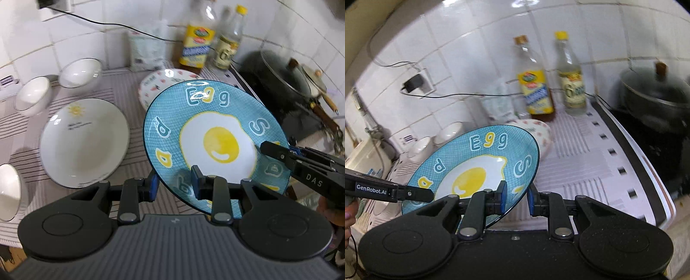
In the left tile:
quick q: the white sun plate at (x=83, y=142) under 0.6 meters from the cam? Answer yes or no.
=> yes
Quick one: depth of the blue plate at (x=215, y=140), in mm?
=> 205
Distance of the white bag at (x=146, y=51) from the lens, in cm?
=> 38.3
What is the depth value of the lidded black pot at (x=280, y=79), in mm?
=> 413
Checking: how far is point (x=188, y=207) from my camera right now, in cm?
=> 28.3
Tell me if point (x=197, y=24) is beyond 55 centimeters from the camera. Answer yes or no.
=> no
